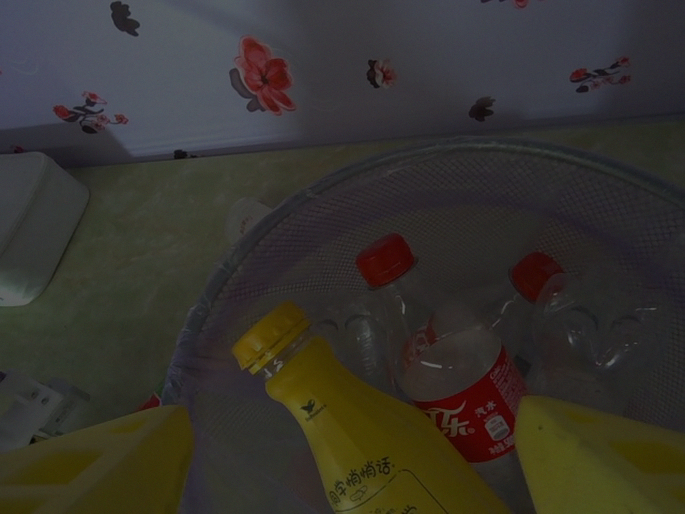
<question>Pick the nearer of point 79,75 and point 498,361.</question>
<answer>point 498,361</answer>
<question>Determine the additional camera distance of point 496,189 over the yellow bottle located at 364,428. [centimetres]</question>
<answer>roughly 4.2 centimeters</answer>
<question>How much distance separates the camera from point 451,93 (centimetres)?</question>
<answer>roughly 54.3 centimeters</answer>
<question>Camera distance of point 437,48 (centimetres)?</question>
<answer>roughly 49.2 centimeters</answer>
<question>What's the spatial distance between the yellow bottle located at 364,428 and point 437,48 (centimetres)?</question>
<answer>roughly 45.4 centimeters</answer>
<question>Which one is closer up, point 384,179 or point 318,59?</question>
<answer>point 384,179</answer>
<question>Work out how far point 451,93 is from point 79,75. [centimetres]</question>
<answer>roughly 51.5 centimeters</answer>
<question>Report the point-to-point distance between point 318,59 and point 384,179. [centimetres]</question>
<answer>roughly 36.5 centimeters</answer>
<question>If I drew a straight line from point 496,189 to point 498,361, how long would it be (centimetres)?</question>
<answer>roughly 9.6 centimeters</answer>
